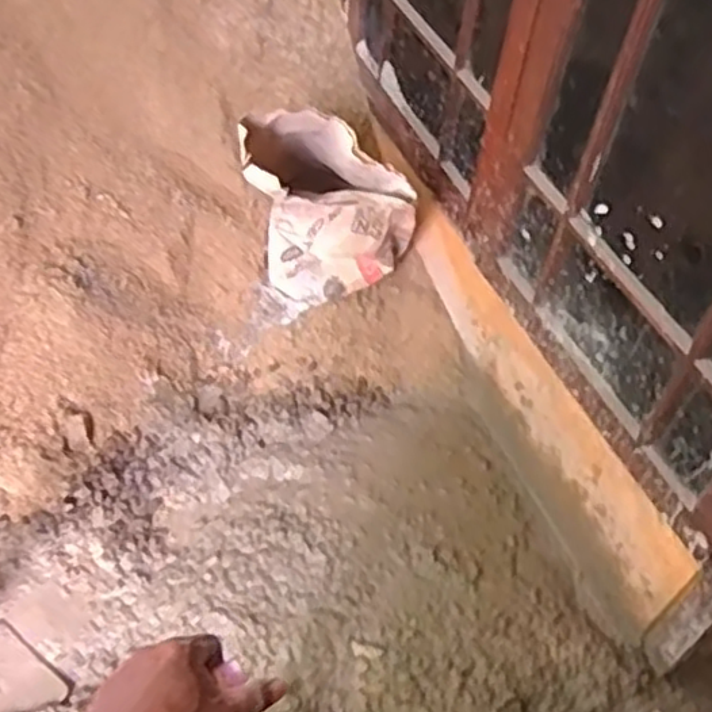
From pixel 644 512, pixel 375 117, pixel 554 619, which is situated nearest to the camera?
pixel 644 512

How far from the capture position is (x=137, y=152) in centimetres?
177.3

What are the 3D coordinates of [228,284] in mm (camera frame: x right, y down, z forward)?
(-282, -157, 1863)

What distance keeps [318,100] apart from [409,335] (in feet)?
1.89

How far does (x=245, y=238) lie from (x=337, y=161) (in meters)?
0.31

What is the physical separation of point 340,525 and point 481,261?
582 mm

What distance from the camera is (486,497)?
170.7cm

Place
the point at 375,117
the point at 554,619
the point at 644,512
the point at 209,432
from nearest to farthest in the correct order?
1. the point at 644,512
2. the point at 554,619
3. the point at 209,432
4. the point at 375,117

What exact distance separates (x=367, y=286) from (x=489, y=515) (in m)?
0.55

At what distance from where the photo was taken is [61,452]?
164.9 cm

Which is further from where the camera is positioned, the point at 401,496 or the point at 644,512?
the point at 401,496

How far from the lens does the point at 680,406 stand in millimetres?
1228

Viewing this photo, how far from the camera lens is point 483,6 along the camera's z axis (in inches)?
57.10

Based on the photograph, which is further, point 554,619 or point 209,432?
point 209,432

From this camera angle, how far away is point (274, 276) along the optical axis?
184.7 centimetres

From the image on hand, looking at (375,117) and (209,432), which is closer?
(209,432)

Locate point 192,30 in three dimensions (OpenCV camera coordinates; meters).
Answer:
(-0.346, -0.690, 1.797)

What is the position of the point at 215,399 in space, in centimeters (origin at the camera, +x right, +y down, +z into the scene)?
(-30.5, 9.6, 183.7)

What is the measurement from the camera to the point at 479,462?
1761 millimetres

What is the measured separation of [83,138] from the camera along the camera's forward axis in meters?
1.71

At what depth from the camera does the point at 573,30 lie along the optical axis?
4.000 ft

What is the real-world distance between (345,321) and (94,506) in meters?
0.65

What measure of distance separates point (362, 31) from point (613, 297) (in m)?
0.96
